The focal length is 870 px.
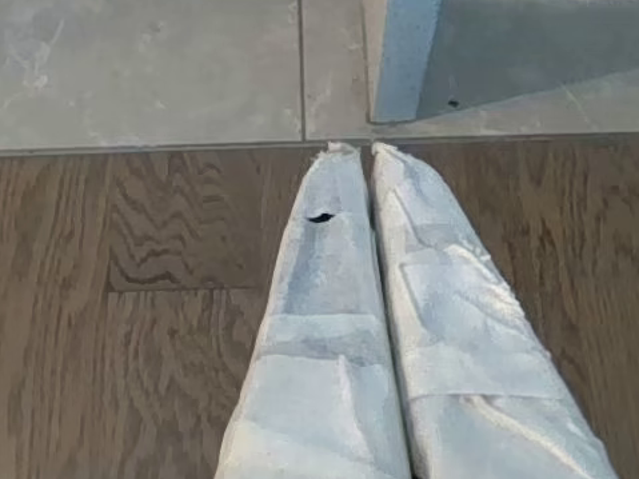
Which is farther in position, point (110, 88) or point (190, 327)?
point (110, 88)

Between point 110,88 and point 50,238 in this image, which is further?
point 110,88

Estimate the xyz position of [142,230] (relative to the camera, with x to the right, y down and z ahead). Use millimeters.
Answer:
(-155, -8, 745)

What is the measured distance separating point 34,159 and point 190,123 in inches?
5.63

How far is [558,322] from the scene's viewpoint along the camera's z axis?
720mm

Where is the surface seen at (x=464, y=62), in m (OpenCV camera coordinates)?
(0.133, -0.165, 0.810)

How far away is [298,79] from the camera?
0.802 meters

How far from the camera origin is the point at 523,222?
2.472 feet

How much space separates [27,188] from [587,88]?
513 millimetres

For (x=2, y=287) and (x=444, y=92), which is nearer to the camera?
(x=2, y=287)

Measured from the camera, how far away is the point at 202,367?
703mm

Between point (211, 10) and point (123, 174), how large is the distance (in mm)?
189

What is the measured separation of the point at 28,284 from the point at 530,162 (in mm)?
447

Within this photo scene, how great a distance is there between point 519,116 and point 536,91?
0.105 ft

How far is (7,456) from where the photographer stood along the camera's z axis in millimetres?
675

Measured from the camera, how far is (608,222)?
755 millimetres

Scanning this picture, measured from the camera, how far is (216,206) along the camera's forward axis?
0.754 m

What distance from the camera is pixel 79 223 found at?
2.446 ft

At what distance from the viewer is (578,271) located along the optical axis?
0.738 m

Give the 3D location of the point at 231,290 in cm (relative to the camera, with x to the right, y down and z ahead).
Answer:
(-7.5, 4.3, 72.7)

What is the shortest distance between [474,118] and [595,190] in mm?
123
